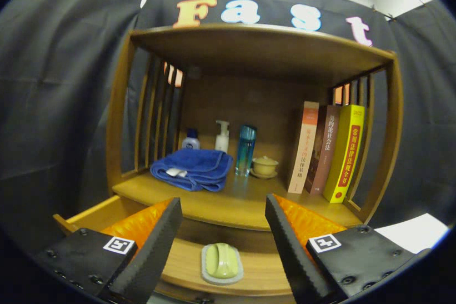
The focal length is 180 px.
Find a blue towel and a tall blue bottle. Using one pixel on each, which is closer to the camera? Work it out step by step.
Blue towel: pixel (206, 163), depth ≈ 46.1 cm
Tall blue bottle: pixel (247, 133), depth ≈ 57.9 cm
Compare the depths: 46.1 < 57.9
Answer: blue towel
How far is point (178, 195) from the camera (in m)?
0.377
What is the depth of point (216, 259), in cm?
25.3
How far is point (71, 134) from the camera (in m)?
0.707
